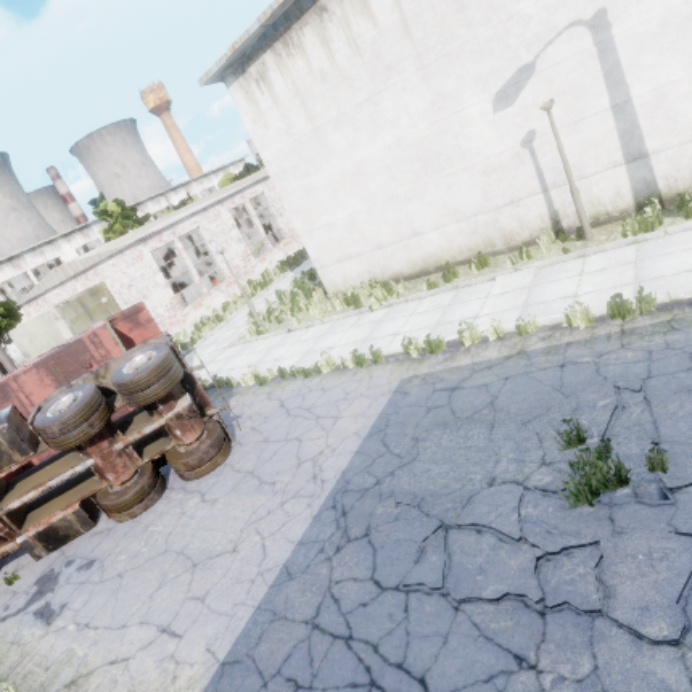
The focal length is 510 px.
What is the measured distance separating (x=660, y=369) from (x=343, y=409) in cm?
533

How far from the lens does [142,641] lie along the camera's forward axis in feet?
22.4

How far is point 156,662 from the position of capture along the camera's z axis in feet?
20.9

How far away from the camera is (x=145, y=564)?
8.44m

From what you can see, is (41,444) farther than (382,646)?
Yes

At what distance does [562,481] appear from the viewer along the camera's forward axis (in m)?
5.85

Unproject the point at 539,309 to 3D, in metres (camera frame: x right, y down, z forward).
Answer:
(3.79, -0.73, 10.61)

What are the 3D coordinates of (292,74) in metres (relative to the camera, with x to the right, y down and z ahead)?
(-1.59, -7.72, 14.42)

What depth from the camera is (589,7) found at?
11143mm

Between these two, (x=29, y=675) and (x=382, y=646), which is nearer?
(x=382, y=646)

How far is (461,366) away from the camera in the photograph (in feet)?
32.6

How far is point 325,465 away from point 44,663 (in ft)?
16.6

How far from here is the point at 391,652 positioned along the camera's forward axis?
5.24 metres

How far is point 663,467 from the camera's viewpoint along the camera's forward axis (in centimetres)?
577

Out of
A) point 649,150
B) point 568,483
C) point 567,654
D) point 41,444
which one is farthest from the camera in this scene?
point 649,150

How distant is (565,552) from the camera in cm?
547

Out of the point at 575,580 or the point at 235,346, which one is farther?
the point at 235,346

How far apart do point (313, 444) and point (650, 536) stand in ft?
18.5

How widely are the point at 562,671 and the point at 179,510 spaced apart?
7093 mm

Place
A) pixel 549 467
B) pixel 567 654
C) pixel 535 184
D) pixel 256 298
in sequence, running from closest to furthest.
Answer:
1. pixel 567 654
2. pixel 549 467
3. pixel 535 184
4. pixel 256 298

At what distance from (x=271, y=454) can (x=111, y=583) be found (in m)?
3.47

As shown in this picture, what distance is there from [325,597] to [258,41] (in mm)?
14400

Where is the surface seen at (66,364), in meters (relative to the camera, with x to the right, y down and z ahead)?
(-8.18, 0.53, 14.34)
